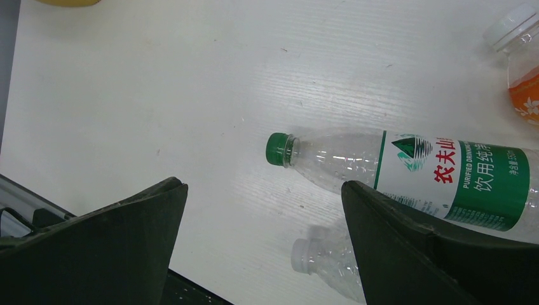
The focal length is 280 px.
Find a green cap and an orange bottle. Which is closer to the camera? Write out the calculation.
Green cap: pixel (278, 150), depth ≈ 25.5 cm
Orange bottle: pixel (511, 36), depth ≈ 18.8 cm
Depths: 18.8 < 25.5
Closer: orange bottle
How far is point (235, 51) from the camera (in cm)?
31.8
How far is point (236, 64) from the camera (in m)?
0.318
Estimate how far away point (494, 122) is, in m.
0.229
